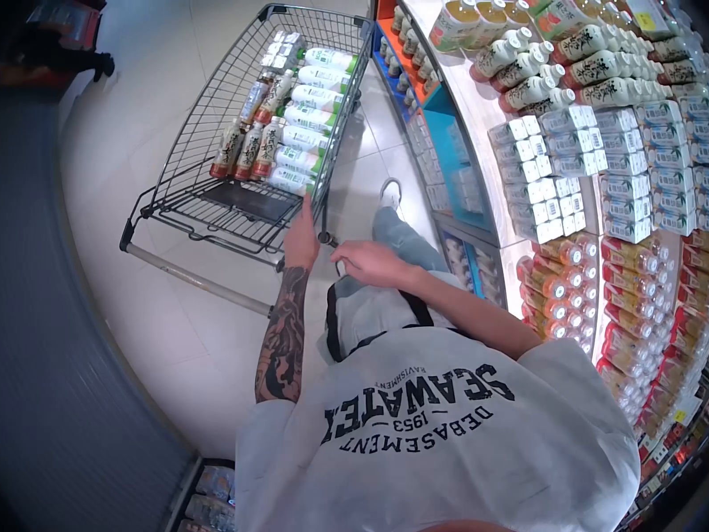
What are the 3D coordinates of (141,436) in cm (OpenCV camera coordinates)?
(-237.5, 184.2, 185.5)

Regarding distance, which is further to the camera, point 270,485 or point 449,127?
point 449,127

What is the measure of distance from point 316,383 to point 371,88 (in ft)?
4.934

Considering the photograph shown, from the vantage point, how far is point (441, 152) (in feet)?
3.276

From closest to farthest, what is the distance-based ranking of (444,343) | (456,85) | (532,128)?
(444,343) → (532,128) → (456,85)

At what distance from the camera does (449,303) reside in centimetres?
43.6

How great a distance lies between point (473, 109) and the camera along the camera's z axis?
60.6 centimetres

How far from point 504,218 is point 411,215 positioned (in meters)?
0.866

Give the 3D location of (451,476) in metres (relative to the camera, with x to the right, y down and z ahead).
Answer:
(0.078, 0.169, 0.161)

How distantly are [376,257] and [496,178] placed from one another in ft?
1.448

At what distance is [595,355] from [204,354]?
7.175 ft

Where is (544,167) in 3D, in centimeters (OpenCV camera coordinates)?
(46.1, -24.6, 51.7)

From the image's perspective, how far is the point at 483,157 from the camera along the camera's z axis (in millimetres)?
637

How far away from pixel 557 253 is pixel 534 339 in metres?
0.343

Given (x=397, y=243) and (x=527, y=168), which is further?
(x=397, y=243)

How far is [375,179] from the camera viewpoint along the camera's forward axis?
1.465m

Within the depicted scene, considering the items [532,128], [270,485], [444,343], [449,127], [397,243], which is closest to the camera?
[270,485]

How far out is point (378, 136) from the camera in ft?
4.614

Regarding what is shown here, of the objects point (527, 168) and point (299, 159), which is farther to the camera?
point (299, 159)

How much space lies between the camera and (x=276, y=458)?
241 mm

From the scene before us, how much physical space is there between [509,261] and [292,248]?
1.985 ft

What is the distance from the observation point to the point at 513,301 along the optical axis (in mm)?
745

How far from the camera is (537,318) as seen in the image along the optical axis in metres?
0.665
